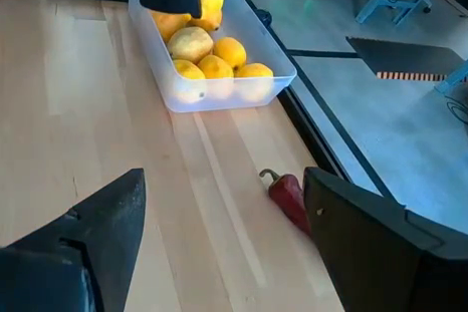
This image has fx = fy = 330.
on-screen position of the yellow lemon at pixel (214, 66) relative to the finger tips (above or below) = above
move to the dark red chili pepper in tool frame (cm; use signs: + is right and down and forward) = (9.6, 13.6, 22.2)
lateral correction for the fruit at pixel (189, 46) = left
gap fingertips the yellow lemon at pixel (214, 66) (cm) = 34.7
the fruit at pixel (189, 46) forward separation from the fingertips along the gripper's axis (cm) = 37.3
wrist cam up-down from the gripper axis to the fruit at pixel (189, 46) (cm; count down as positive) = -0.4
